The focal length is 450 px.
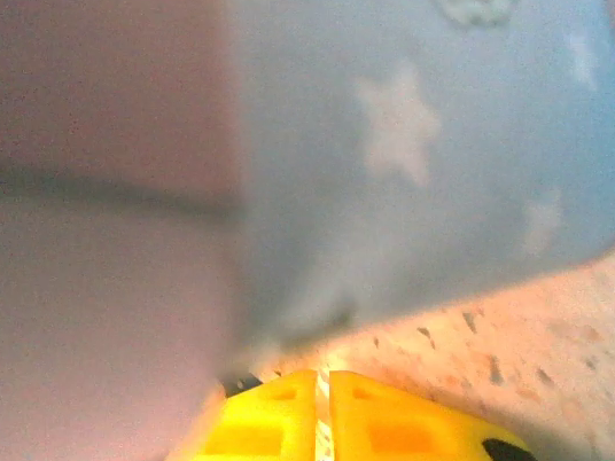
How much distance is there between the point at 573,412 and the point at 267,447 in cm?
4.5

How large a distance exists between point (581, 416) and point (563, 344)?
10mm

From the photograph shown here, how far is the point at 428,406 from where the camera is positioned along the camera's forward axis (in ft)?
0.241

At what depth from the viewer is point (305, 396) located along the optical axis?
0.079 m

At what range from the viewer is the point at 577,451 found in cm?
6.3

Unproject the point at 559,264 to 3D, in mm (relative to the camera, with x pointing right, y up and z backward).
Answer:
(36, -5, -62)

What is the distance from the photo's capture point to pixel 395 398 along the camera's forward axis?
77 mm

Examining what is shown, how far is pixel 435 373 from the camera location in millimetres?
81

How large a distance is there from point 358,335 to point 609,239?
0.053 metres

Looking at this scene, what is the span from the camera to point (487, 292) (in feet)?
0.235

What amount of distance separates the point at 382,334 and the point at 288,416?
28mm

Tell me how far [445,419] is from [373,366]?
0.025m

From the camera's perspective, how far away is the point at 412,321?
8.5 cm

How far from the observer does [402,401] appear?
76 millimetres

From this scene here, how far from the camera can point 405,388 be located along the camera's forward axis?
0.088m

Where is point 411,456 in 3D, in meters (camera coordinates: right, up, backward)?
(0.014, -0.031, -0.060)

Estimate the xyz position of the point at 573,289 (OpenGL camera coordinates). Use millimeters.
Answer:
(37, -8, -62)

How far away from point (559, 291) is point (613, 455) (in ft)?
0.074
